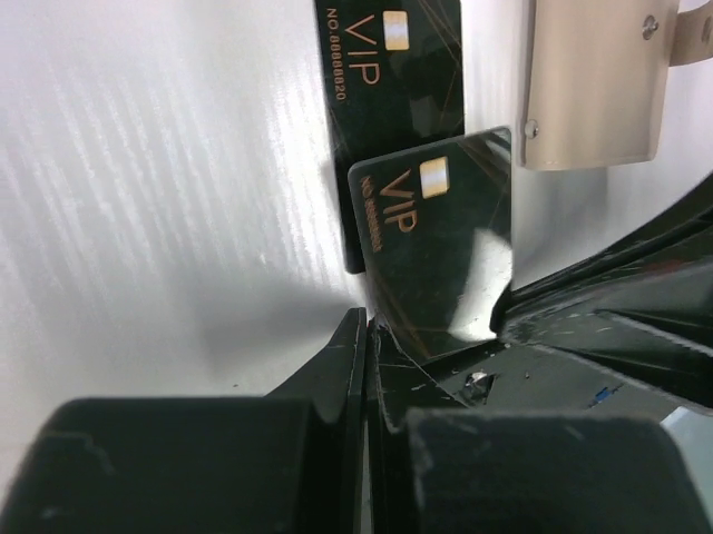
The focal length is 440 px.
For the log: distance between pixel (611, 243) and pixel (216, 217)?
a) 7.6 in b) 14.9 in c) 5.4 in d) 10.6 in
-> a
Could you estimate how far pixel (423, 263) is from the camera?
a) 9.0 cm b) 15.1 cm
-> b
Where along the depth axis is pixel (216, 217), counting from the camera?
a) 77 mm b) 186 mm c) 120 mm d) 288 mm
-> c
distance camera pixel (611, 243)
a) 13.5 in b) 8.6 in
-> b
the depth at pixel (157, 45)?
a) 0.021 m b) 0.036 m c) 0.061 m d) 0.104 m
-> d
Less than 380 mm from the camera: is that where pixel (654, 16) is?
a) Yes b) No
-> a
